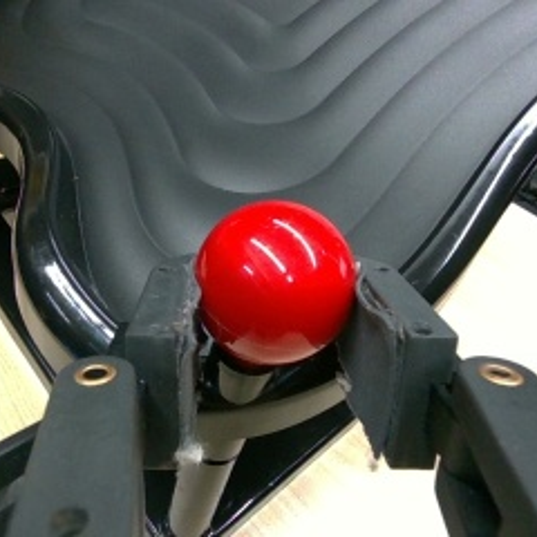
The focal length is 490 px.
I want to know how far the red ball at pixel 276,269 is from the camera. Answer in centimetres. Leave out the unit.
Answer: 8.5
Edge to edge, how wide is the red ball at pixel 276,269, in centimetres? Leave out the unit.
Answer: 2.9
